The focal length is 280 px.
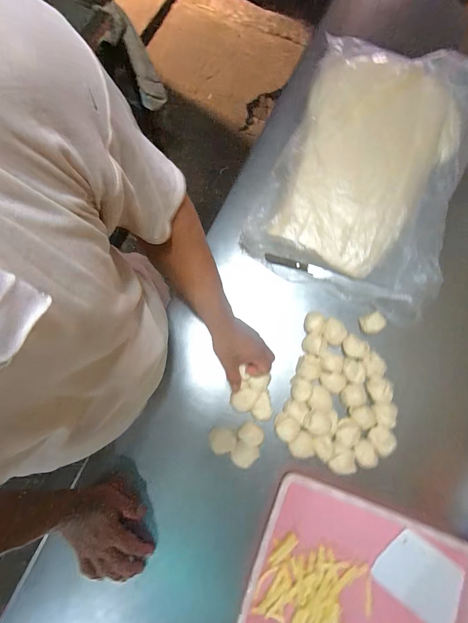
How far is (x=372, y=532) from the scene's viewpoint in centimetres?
50.8

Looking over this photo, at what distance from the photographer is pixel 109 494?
0.533 meters

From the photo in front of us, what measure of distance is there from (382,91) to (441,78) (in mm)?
124

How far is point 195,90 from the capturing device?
1913 millimetres

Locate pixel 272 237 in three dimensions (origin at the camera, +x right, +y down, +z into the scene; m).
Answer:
(0.080, -0.156, 0.562)

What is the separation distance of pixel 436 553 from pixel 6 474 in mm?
670

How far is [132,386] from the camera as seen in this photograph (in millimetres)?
359

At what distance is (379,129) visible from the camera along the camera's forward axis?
1.894 ft

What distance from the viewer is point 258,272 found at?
2.022 feet

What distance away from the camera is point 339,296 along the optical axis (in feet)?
1.930

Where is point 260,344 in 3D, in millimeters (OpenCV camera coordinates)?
(48, 53, 493)

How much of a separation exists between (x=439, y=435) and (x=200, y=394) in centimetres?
50.7

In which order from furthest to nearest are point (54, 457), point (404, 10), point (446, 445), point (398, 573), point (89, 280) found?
point (404, 10) > point (446, 445) > point (398, 573) > point (54, 457) > point (89, 280)

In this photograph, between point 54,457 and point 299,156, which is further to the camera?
point 299,156

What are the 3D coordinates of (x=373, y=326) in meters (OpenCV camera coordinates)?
(0.281, 0.026, 0.560)

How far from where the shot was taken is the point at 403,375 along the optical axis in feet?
2.185

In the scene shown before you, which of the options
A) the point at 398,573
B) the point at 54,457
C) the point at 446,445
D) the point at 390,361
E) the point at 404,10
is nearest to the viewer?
the point at 54,457

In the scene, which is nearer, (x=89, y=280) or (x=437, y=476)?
(x=89, y=280)

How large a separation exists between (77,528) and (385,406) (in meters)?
0.575

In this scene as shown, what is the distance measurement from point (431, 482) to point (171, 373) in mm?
541

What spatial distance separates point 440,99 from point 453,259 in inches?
14.30

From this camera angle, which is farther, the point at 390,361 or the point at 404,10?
the point at 404,10

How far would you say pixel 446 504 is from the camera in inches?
20.75
